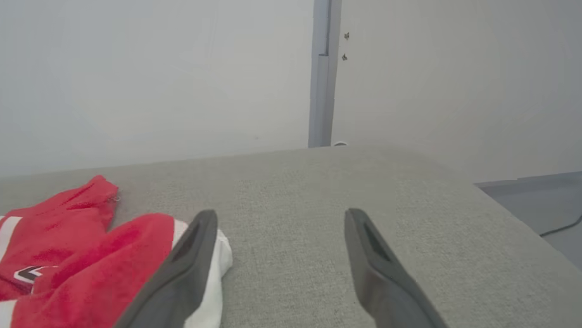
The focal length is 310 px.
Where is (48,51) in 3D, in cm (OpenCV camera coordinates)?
(-35.2, -16.4, 42.4)

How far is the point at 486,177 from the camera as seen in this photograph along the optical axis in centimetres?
79.8

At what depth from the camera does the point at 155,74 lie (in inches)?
18.79

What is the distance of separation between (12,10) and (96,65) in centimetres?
12.4

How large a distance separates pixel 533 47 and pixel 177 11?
70.8 cm

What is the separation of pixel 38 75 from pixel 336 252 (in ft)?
1.623

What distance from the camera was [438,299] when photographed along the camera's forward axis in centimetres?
21.5

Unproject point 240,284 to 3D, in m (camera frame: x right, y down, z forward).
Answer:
(-0.036, 0.087, 0.223)

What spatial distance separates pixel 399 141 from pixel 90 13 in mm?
602

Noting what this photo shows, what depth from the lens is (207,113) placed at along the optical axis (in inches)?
20.70

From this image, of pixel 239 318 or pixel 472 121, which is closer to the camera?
pixel 239 318

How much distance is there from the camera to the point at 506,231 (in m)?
0.284

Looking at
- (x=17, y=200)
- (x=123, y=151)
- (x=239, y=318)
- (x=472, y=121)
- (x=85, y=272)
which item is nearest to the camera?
(x=85, y=272)

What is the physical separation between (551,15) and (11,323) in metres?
0.905

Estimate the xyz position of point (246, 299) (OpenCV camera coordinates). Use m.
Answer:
(-0.031, 0.094, 0.213)

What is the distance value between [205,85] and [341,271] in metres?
0.385

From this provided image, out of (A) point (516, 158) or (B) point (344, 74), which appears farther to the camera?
(A) point (516, 158)

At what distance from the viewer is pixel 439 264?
0.797 ft

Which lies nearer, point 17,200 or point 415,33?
point 17,200

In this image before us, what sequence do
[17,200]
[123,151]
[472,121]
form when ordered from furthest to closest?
[472,121]
[123,151]
[17,200]

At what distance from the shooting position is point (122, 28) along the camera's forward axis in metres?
0.438

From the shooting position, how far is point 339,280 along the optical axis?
0.228m

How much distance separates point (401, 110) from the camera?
25.42 inches
